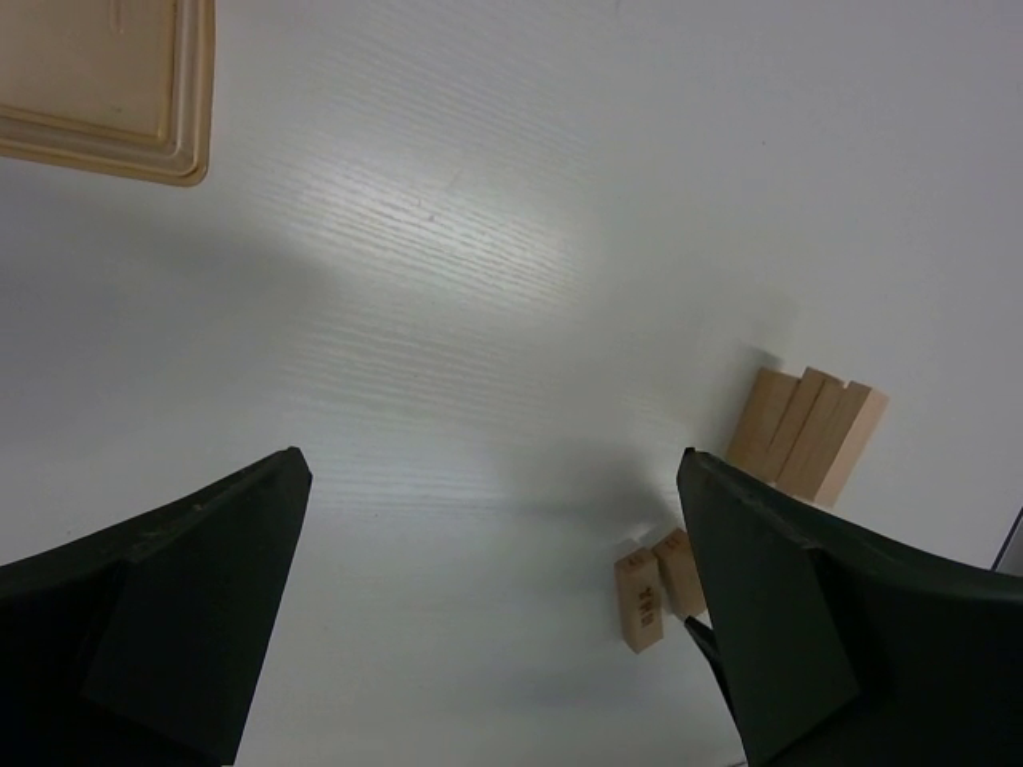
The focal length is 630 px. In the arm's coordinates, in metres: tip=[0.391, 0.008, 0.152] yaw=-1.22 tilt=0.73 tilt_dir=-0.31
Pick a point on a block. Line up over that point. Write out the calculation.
Block: at (636, 584)
Where the gripper would land: (336, 338)
Offset right in the image ≈ 0.176 m
Offset up in the image ≈ -0.185 m
Image right, in the arm's axes = (cos(yaw), sin(yaw)) = (cos(-1.22), sin(-1.22)) = (0.344, -0.939)
Image up, in the arm's axes = (-sin(yaw), cos(yaw)) = (0.939, 0.344)
Move = offset right × image right + offset up × image up = 0.176 × (0.344, -0.939) + (-0.185) × (0.939, 0.344) = (-0.113, -0.229) m
Goal = tip + move = (0.391, 0.008) + (-0.113, -0.229) = (0.278, -0.221) m
Distance to move = √((-0.113)² + (-0.229)²) = 0.255 m
Lined up already (within 0.02 m)? 0.255 ≥ 0.02, so no
